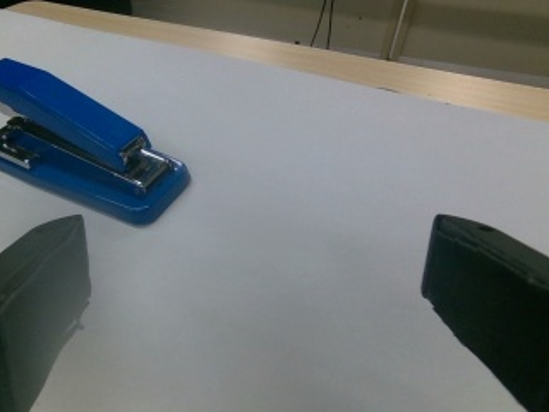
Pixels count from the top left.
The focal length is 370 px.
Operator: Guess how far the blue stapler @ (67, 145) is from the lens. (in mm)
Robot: 217 millimetres
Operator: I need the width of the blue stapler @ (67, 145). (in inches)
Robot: 2 inches
